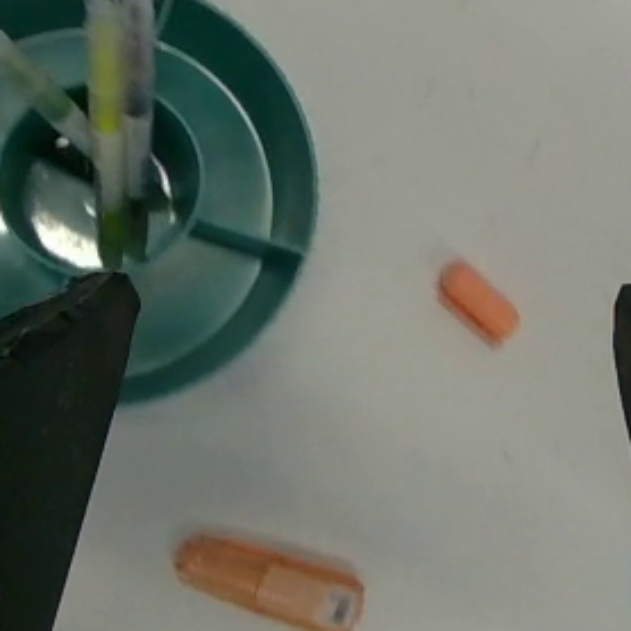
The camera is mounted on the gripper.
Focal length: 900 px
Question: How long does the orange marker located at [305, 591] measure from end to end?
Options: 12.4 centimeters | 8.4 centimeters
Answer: 8.4 centimeters

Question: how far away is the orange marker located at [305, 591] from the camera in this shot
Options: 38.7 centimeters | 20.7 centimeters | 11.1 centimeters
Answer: 38.7 centimeters

